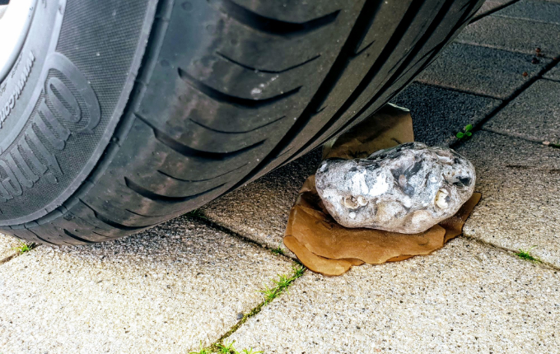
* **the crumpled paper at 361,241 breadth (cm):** 12.3
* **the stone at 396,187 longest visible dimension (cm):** 10.4
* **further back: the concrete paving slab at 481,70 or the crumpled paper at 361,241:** concrete paving slab
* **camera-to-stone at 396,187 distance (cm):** 48.7
